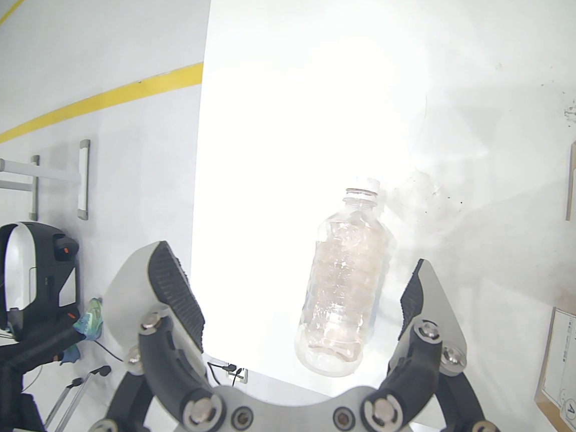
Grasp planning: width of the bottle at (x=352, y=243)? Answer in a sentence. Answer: It's about 0.062 m across.
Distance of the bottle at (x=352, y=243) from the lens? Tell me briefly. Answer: 0.209 m or so.
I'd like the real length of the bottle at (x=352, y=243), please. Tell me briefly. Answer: 0.181 m.
